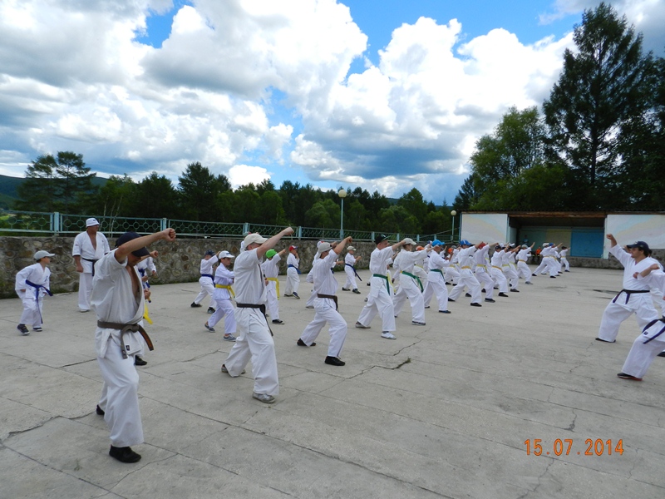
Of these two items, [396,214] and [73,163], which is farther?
[396,214]

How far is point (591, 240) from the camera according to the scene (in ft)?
104

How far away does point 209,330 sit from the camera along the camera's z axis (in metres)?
8.03

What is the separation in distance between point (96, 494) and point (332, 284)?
4204mm

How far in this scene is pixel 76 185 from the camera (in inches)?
1598

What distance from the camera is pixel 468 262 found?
12.7 m

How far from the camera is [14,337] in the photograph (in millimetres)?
6965

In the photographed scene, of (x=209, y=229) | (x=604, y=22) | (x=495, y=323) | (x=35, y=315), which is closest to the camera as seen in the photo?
(x=35, y=315)

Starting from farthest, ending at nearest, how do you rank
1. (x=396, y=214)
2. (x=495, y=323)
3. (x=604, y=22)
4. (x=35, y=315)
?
1. (x=396, y=214)
2. (x=604, y=22)
3. (x=495, y=323)
4. (x=35, y=315)

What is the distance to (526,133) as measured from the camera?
46656 mm

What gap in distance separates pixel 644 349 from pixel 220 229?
1384 centimetres

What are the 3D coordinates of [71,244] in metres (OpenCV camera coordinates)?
(-6.88, -0.12, 11.72)

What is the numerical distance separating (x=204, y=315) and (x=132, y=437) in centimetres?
617

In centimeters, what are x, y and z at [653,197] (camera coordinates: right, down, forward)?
(2587, -418, 3572)

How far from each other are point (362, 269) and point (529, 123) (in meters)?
31.9

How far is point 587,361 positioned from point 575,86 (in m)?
40.9

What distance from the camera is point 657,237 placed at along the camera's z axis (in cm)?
2719

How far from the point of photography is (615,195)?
3859cm

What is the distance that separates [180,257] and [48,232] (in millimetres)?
4061

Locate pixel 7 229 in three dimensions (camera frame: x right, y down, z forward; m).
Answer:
(-7.70, -0.46, 10.52)

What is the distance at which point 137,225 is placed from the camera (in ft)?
44.4

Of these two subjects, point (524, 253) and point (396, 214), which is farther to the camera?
point (396, 214)

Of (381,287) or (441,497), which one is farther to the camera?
(381,287)
